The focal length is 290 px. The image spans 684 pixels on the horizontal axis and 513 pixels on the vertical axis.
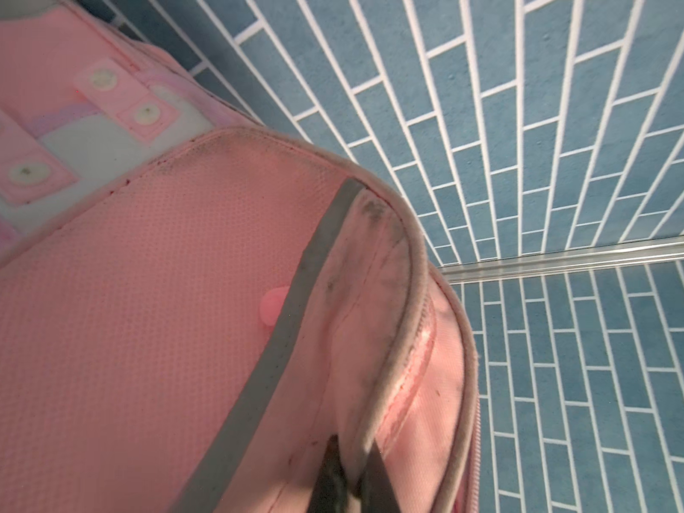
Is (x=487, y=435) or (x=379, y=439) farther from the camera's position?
(x=487, y=435)

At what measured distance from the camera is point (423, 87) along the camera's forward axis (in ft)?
1.037

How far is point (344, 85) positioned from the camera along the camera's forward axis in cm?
32.6

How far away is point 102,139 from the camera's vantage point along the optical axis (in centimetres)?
18.1

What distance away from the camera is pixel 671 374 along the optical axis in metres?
0.450

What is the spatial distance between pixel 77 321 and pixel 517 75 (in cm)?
38.5

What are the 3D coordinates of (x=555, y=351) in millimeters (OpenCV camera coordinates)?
(422, 175, 540)

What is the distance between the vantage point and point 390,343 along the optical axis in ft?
0.259

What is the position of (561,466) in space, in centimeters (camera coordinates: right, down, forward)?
(38.9, 34.7, 47.0)

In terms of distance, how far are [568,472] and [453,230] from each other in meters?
0.444

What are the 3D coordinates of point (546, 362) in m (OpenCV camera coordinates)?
(0.404, 0.197, 0.541)

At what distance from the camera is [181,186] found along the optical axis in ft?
0.573

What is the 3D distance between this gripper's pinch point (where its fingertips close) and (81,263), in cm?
14.1

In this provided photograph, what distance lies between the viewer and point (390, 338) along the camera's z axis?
80 millimetres

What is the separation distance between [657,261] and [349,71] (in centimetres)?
64.1

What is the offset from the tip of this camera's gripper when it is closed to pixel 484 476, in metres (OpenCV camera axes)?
(0.276, 0.339, 0.428)

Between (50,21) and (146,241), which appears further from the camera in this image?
(50,21)

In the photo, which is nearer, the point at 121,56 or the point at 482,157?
the point at 121,56

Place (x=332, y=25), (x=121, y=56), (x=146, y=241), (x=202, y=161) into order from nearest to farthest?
(x=146, y=241), (x=202, y=161), (x=121, y=56), (x=332, y=25)

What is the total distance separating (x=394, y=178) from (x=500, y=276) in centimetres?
37.7

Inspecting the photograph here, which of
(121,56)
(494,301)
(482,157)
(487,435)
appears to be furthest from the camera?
(494,301)

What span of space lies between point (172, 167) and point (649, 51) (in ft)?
1.324

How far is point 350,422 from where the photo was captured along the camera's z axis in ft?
0.234

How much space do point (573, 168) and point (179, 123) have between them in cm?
46.1

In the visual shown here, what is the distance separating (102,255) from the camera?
14.1 centimetres

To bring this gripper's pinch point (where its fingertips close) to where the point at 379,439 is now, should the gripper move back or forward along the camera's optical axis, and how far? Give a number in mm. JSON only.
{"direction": "back", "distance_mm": 18}

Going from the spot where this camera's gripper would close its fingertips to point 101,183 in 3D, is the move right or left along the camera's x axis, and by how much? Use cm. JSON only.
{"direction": "left", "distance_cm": 13.2}
